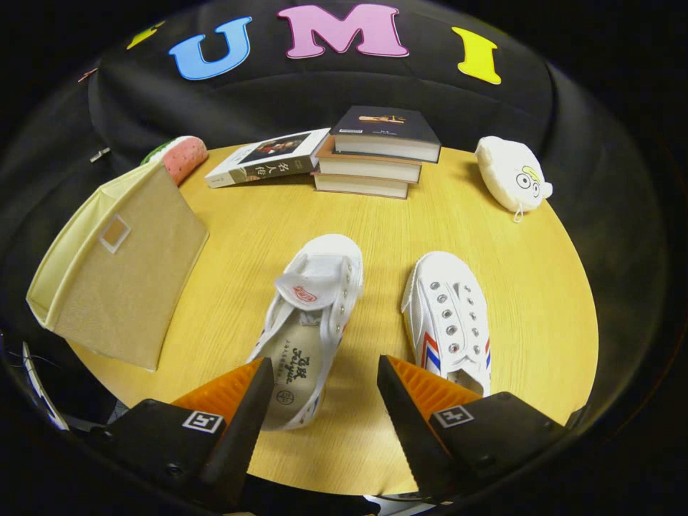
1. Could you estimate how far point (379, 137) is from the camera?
Around 30.9 cm
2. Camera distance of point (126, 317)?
Around 17.4 cm
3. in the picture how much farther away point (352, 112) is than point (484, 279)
Around 13.8 cm
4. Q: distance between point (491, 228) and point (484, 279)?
Around 12.4 cm
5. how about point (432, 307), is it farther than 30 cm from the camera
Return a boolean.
False
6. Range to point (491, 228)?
Around 33.7 cm
